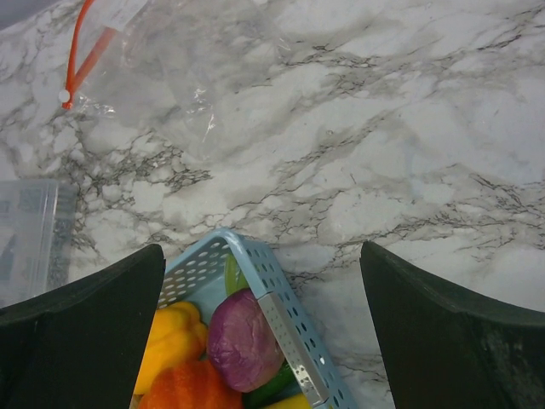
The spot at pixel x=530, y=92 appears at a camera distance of 25.8 cm.
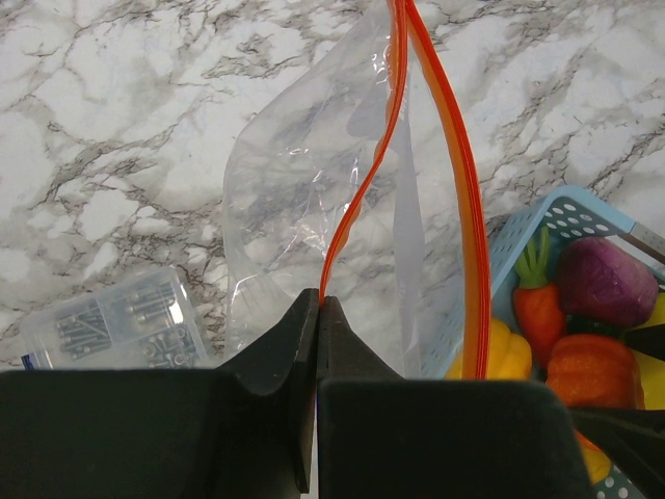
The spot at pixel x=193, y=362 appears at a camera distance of 37.2 cm.
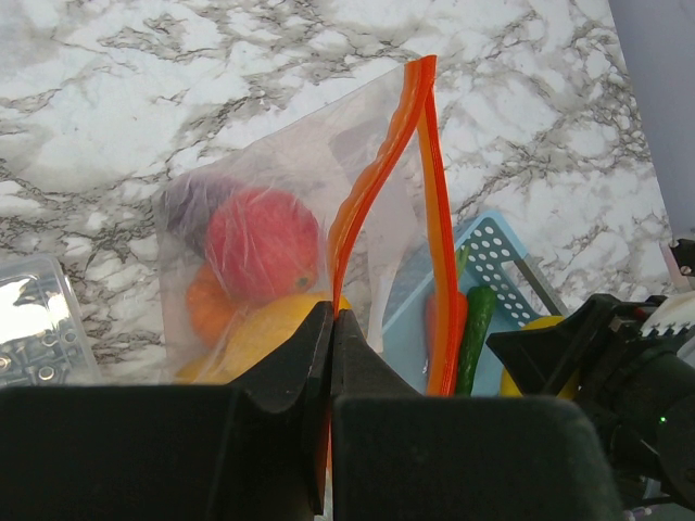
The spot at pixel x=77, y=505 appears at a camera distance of 2.9 cm.
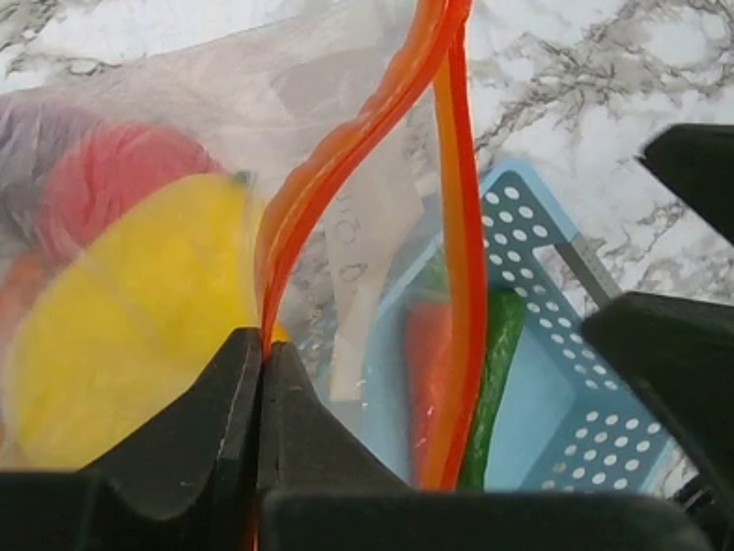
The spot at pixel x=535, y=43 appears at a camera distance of 54.3 cm.
